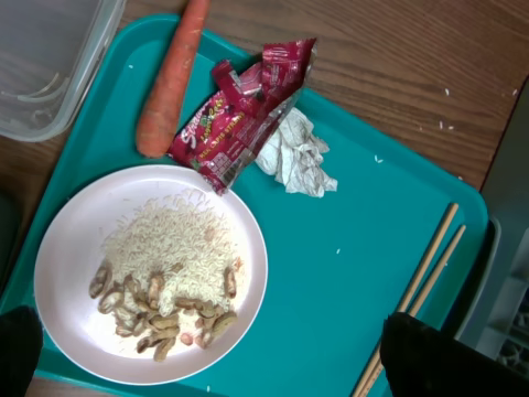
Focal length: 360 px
Should you shift left or right to be lined up with the carrot at (159, 119)?
Left.
what's the forward distance to the teal tray at (301, 354) from the fingertips along the tool axis
Approximately 18.3 centimetres.
The carrot at (159, 119) — how far ahead of the fingertips along the approach axis?
Approximately 18.8 centimetres.
Do you need to move left to be aligned with the white plate at (71, 255)?
Yep.
